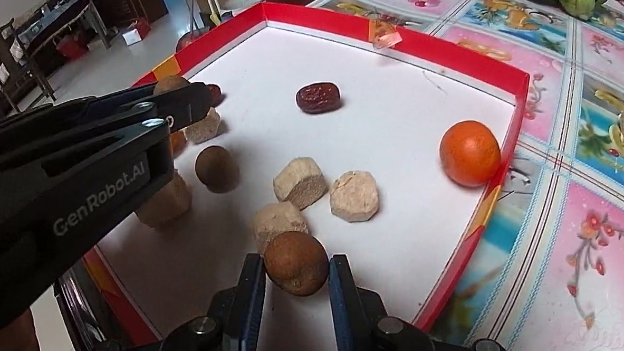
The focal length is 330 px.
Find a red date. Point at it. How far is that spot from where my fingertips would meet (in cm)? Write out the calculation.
Where the fingertips would meet: at (299, 268), depth ≈ 12.9 cm
Red date: at (322, 97), depth ≈ 20.4 cm
Ahead = object depth - fingertip depth = 20.4 - 12.9 = 7.5 cm
Right of the fingertips ≈ 1.5 cm
Down from the fingertips ≈ -8.9 cm
Distance = sqrt(ahead^2 + right^2 + down^2) = sqrt(7.5^2 + 1.5^2 + (-8.9)^2) = 11.7 cm
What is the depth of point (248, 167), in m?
0.194
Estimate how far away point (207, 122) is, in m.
0.203
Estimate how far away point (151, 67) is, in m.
2.178
